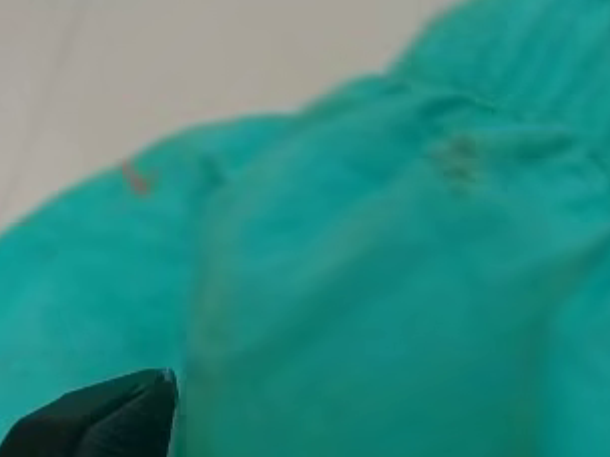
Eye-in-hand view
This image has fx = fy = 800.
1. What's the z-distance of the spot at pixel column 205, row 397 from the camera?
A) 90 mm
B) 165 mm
A
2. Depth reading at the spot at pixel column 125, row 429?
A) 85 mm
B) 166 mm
A
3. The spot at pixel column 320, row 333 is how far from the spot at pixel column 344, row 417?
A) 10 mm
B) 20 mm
A
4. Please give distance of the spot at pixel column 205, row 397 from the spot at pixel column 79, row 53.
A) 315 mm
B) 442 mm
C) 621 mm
B
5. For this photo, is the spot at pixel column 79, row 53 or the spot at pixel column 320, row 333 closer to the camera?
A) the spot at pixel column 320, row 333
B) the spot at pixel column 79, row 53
A
